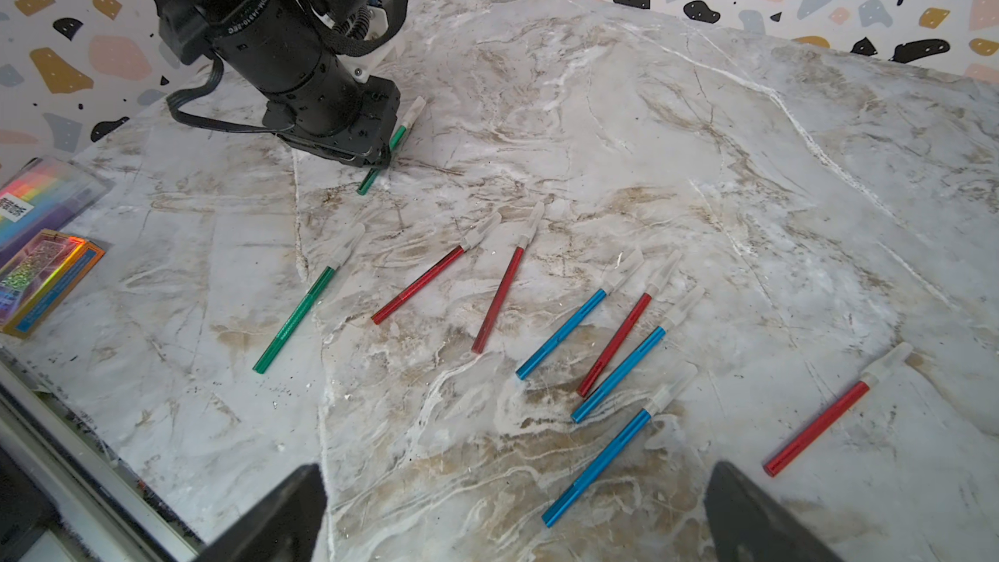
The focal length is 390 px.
To grab the translucent protective cap at (479, 231), do I steer left or right?
Answer:
left
How far forward along the gripper's axis does the frosted cap at (616, 277) sit relative to the gripper's fingertips (centimetres)? Roughly is fine.
Answer:
22 centimeters
By how much, and which way, is the frosted cap at (616, 277) off to the side of the gripper (centimetres)? Roughly is fine.
Answer:
8 centimeters to the right
After going 20 centimeters forward, am I still short of the translucent protective cap at (479, 231)? Answer yes or no.
Answer:
yes
